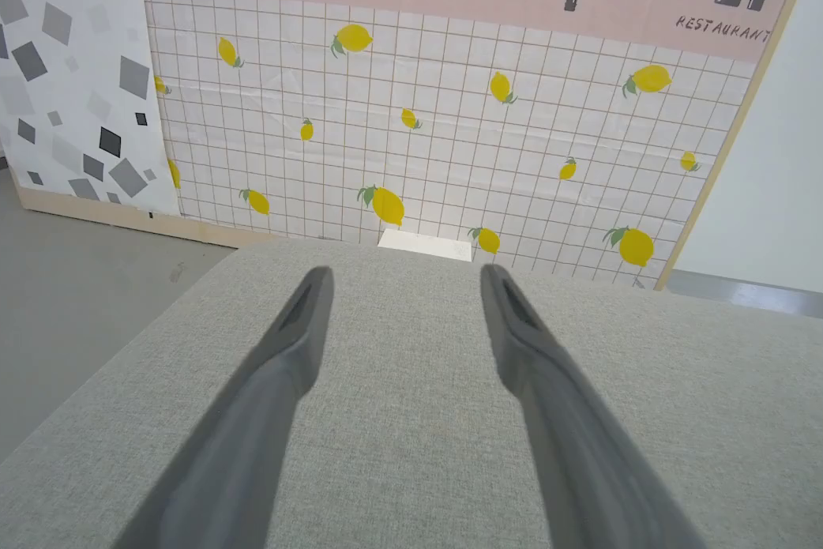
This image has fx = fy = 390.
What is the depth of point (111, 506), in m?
0.195
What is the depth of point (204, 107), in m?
0.898
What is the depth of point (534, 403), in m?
0.076
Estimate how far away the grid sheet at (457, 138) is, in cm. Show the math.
Real size ~ 122.5 cm
Endpoints: (159, 95), (708, 175)
Apparent size = sqrt((708 - 159)**2 + (175 - 95)**2) = 555 px
Depth = focal length * real size / apparent size = 390 * 122.5 / 555 = 86.1 cm
